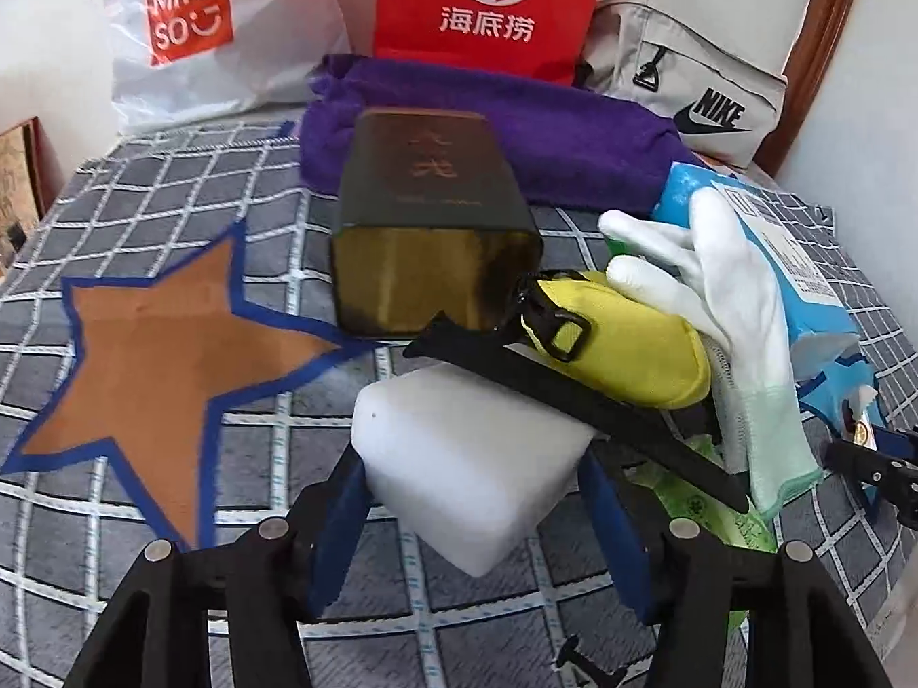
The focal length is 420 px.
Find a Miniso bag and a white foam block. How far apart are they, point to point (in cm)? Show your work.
Miniso bag: pixel (233, 36), depth ≈ 22.2 cm
White foam block: pixel (471, 461), depth ≈ 9.3 cm
Offset in the image plane ≈ 33.2 cm
Depth offset = 22.2 - 9.3 = 12.9 cm
Total distance = √(offset in the image plane² + depth offset²) = √(33.2² + 12.9²) = 35.6 cm
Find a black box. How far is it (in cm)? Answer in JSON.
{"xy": [437, 228], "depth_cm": 14.0}
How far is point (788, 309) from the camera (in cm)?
17.3
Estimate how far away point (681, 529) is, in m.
0.073
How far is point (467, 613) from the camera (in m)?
0.115
